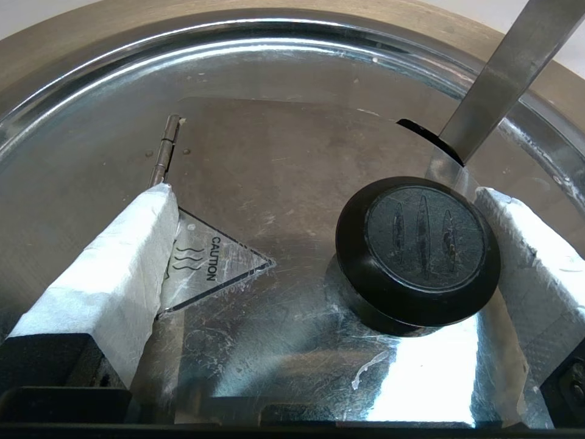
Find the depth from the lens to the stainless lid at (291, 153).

Maybe 0.152 metres.

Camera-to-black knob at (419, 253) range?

Close to 0.106 metres.

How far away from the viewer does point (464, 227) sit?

That's 0.111 metres.

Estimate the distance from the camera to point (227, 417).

0.104 metres.

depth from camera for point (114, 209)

The camera is 0.138 metres from point (114, 209).

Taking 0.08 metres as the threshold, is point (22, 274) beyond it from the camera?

yes

